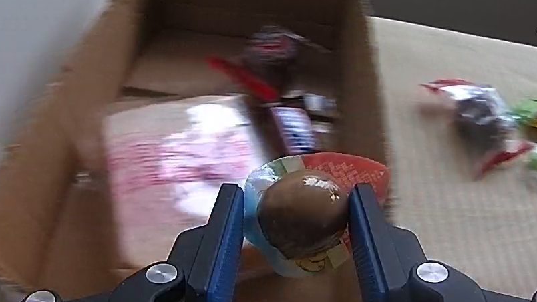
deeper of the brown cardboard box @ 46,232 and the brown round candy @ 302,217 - the brown cardboard box
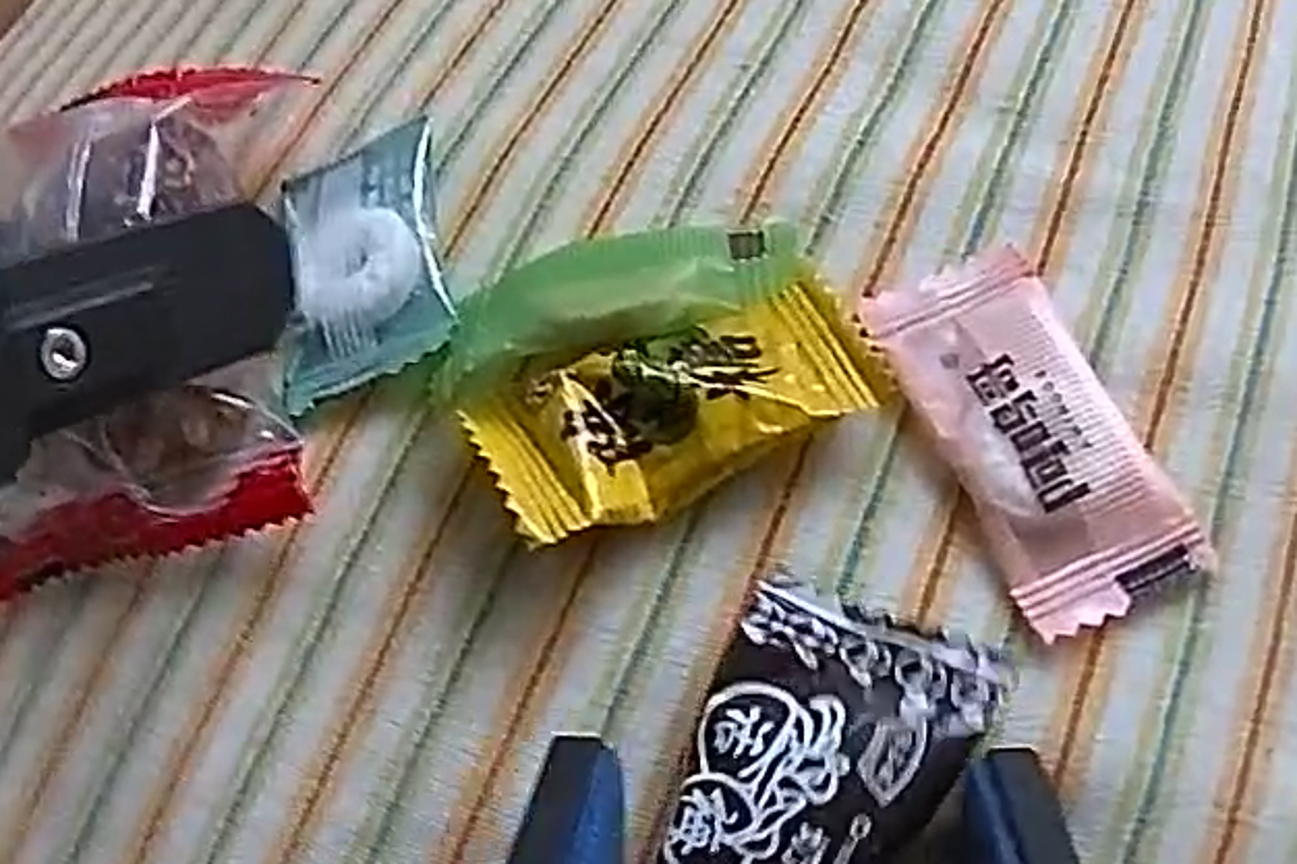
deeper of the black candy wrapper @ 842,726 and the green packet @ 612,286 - the green packet
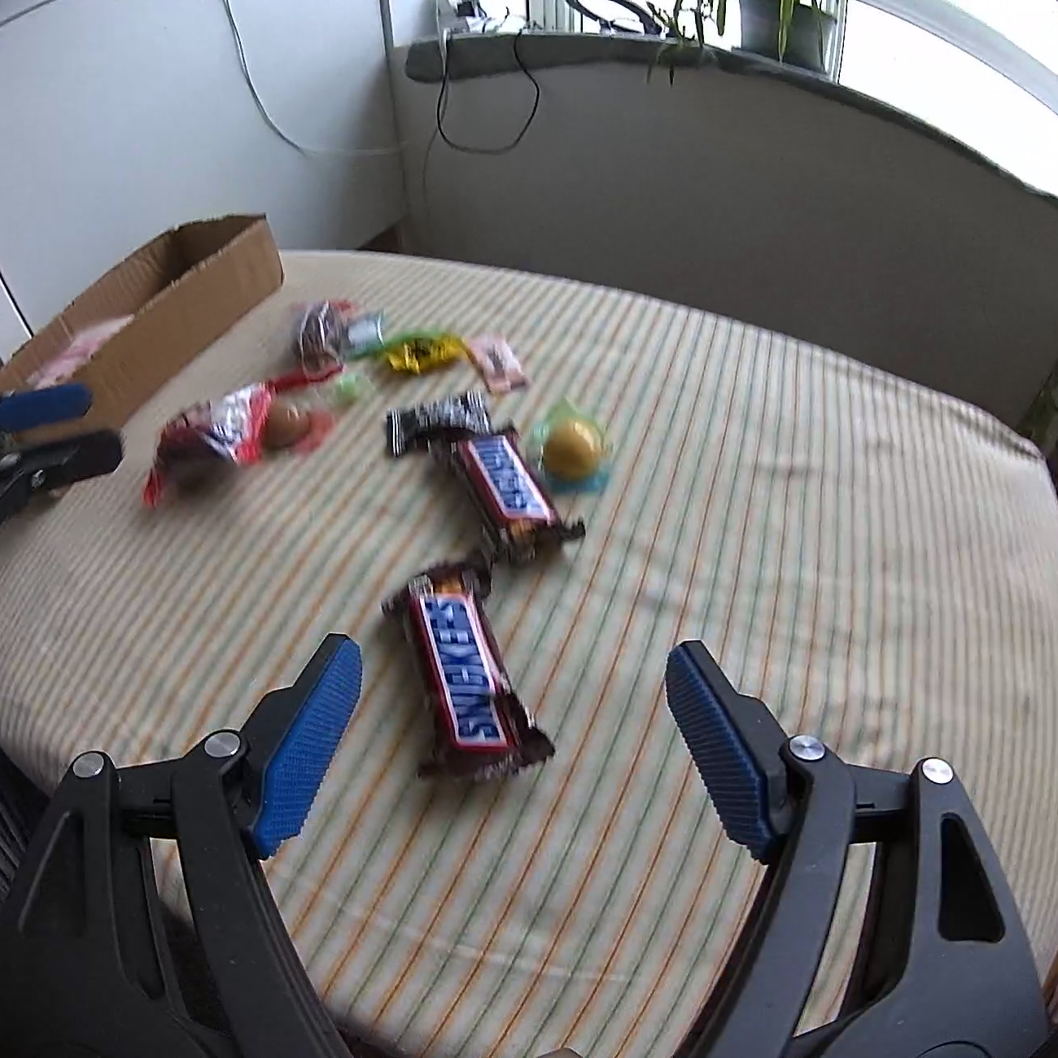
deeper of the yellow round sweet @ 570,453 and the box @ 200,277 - the box
